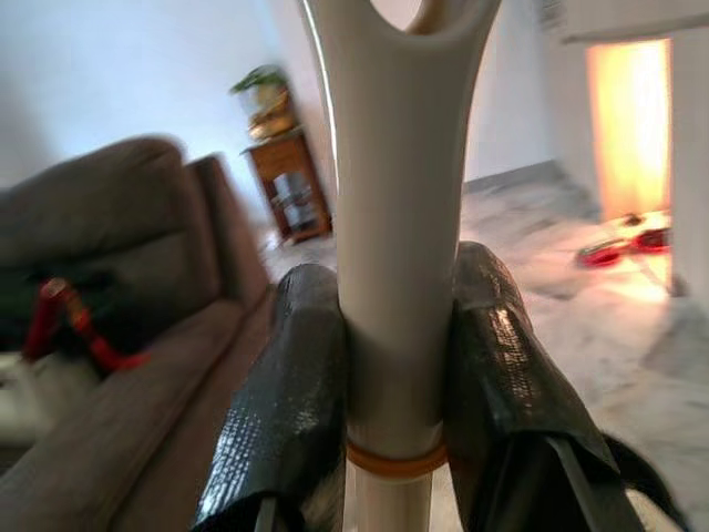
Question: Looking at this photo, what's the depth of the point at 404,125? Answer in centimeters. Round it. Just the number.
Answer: 6

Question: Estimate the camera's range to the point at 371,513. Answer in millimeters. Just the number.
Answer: 104

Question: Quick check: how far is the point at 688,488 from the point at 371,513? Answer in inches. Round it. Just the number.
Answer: 40

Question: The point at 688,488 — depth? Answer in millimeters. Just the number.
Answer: 840

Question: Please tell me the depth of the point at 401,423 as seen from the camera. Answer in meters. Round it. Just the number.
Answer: 0.08

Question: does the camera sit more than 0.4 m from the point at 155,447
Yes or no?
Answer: Yes

